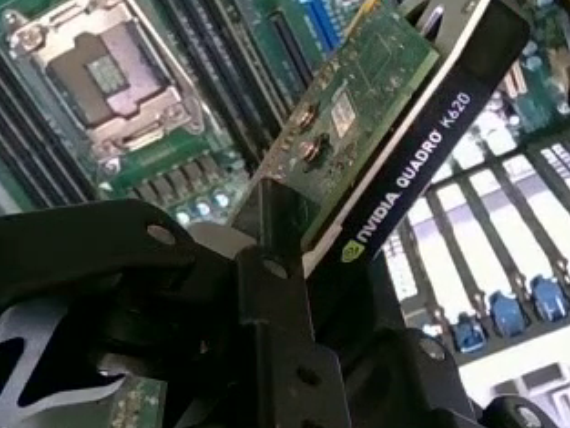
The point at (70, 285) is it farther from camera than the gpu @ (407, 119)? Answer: no
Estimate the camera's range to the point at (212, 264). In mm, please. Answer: 113 mm
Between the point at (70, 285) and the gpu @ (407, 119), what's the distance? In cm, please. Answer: 7 cm
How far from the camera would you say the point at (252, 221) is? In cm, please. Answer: 14 cm
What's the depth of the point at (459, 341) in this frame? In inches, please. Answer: 13 in
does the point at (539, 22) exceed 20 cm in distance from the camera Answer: yes
